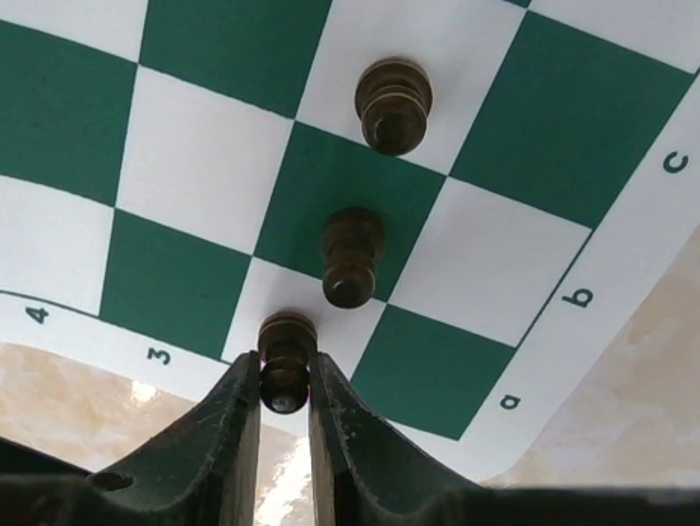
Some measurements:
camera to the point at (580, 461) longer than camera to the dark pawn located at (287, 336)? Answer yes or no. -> yes
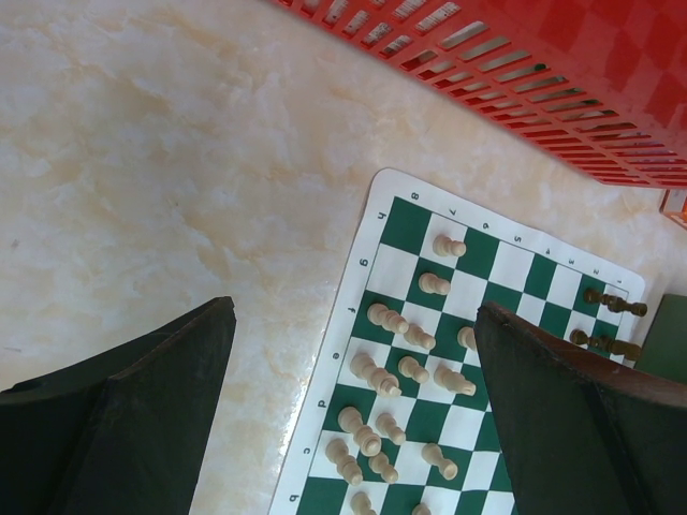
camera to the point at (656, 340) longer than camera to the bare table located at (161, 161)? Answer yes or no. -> yes
